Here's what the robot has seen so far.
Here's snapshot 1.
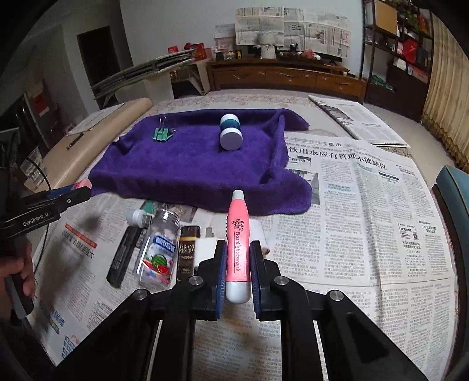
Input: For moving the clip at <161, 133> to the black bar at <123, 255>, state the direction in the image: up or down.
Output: down
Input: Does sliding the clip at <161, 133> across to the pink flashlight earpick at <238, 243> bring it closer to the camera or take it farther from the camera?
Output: closer
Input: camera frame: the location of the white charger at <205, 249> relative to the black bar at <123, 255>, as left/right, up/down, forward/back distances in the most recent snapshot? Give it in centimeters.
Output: right: 10.6 cm, up: 2.0 cm, back: 1.7 cm
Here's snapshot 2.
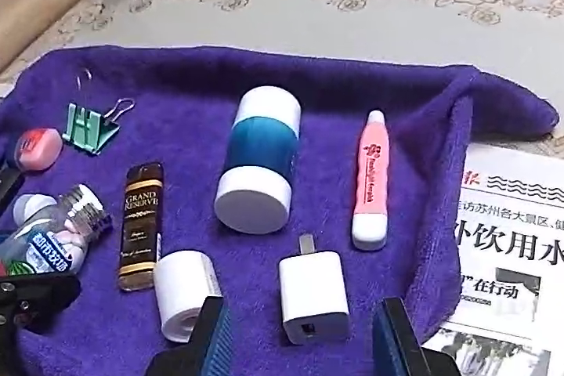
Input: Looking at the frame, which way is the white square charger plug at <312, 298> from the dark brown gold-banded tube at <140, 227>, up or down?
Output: down
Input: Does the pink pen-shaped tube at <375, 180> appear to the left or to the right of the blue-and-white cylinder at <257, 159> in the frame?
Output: right
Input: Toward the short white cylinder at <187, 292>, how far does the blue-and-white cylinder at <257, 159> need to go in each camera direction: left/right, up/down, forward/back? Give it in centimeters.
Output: left: 2.7 cm, down: 5.7 cm, back: 3.4 cm
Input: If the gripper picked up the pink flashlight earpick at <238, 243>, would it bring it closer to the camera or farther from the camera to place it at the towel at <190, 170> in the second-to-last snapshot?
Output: farther
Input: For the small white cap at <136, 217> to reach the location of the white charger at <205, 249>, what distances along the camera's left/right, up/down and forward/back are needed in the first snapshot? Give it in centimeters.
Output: right: 9.5 cm, down: 2.4 cm, back: 3.9 cm
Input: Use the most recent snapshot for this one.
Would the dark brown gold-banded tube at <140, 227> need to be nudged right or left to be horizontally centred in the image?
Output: right
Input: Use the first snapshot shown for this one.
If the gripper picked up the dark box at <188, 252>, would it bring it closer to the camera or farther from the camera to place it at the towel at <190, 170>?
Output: farther
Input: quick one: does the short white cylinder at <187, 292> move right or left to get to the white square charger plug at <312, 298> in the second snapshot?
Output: right
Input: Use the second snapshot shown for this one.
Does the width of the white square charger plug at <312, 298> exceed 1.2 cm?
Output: yes
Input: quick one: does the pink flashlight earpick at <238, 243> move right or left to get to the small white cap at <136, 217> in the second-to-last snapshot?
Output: left
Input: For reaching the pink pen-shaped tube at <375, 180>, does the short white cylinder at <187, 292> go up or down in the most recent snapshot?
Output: up
